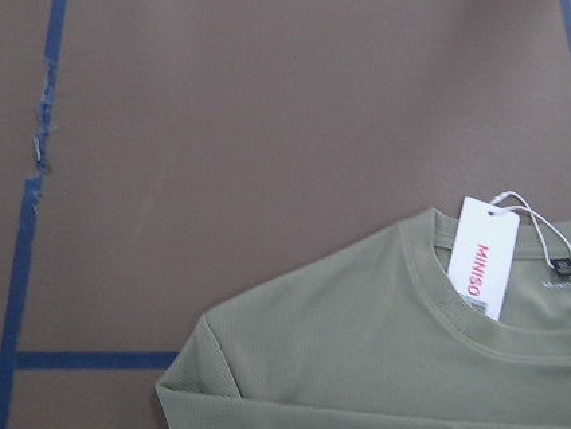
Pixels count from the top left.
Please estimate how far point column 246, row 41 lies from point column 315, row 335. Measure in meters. 0.211
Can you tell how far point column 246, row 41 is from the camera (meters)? 0.442
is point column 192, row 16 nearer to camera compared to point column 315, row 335 nope
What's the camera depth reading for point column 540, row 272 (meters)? 0.381
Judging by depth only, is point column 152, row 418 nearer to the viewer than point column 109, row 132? yep
